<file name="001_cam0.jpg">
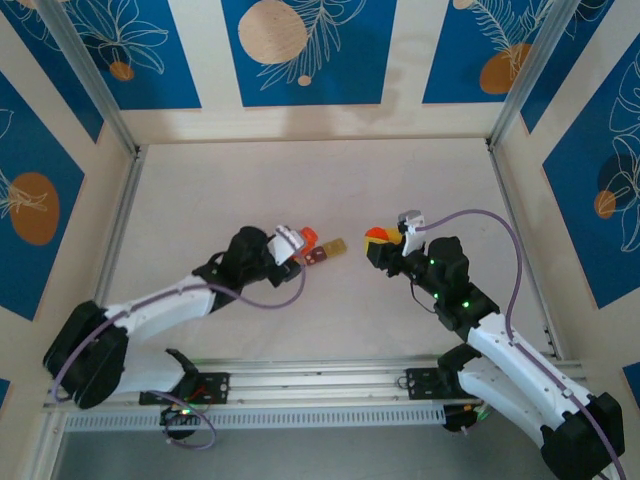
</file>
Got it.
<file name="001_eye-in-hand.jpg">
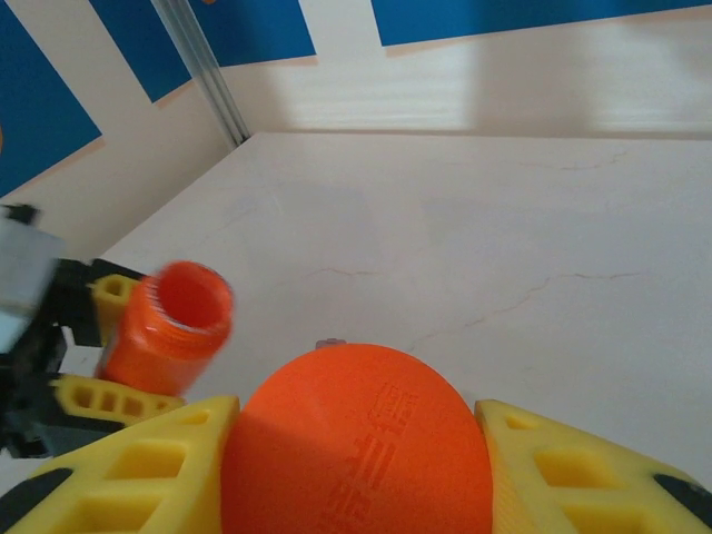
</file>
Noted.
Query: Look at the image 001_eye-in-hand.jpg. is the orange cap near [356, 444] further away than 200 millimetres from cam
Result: No.
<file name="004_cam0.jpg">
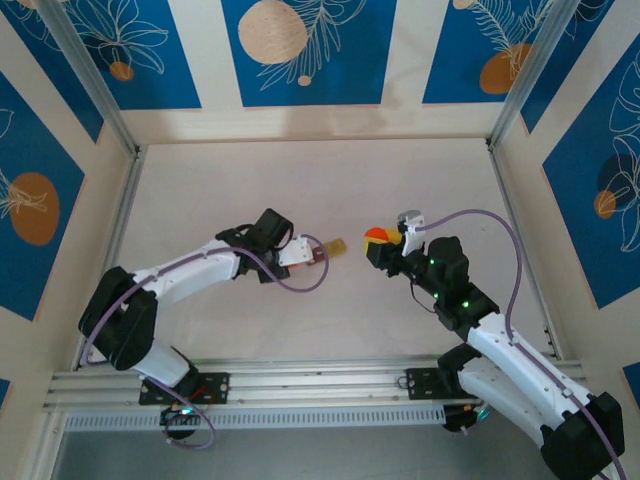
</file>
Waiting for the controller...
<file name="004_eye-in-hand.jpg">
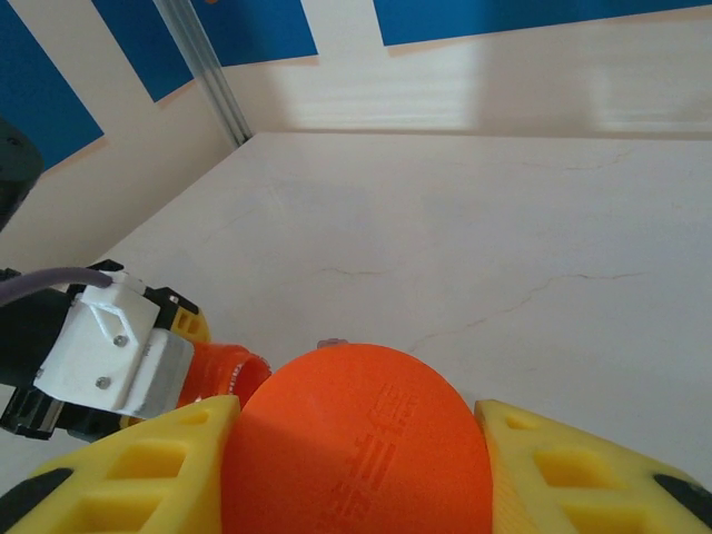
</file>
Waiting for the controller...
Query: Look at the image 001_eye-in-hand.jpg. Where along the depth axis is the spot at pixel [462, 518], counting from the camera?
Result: I'd say 73 millimetres.
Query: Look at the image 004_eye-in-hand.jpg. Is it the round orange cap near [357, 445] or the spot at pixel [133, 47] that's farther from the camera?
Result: The spot at pixel [133, 47] is deeper.
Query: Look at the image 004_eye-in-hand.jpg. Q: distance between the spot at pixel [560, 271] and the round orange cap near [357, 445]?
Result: About 359 millimetres apart.
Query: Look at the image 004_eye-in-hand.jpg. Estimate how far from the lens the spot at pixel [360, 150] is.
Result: Somewhere near 677 millimetres.
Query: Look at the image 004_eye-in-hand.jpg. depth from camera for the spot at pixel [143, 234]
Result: I'd estimate 695 millimetres.
